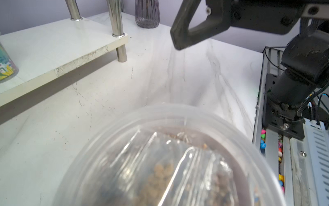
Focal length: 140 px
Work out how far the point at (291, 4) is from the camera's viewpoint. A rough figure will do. 4 inches
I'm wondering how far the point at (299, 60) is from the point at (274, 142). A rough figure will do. 5 inches
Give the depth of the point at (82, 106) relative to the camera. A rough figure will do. 11 inches
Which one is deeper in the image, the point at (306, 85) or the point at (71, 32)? the point at (71, 32)
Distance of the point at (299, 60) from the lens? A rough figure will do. 9 inches
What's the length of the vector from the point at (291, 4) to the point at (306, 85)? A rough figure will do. 8 inches
